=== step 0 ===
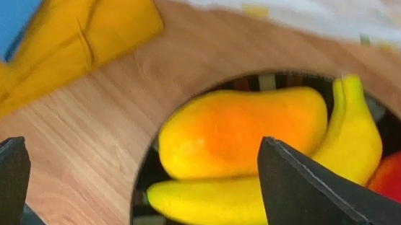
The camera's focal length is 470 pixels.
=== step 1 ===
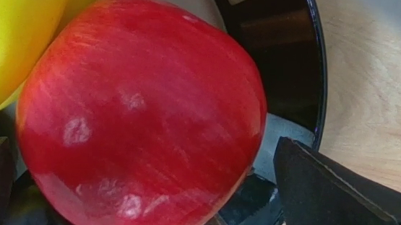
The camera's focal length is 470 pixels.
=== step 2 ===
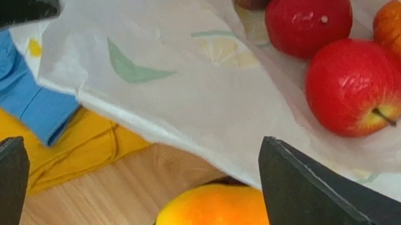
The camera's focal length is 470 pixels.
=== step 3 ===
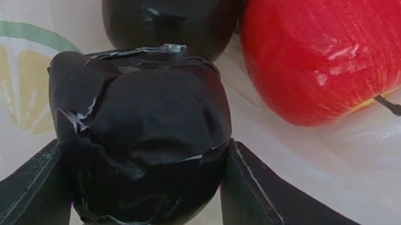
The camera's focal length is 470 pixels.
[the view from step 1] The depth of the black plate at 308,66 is 16.5 cm.
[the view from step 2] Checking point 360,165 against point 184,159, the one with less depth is point 360,165.
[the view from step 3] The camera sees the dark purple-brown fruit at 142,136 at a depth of 12.1 cm.
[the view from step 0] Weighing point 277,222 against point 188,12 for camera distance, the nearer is point 277,222.
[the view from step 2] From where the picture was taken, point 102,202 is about 46.4 cm away.
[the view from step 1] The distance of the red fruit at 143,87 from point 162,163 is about 2.2 cm.
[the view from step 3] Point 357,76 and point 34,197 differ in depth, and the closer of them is point 34,197.
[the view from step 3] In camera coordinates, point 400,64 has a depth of 19.0 cm.
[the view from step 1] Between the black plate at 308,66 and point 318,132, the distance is 2.5 cm.
